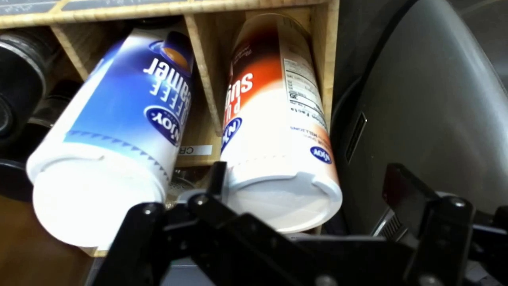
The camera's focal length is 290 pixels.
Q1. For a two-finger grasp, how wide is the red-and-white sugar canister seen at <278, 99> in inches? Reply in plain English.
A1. The span of the red-and-white sugar canister seen at <278, 99> from edge to edge is 2.7in.

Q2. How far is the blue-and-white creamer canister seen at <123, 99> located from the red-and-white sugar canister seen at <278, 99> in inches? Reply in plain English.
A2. Straight-line distance, the blue-and-white creamer canister seen at <123, 99> to the red-and-white sugar canister seen at <278, 99>: 3.7in.

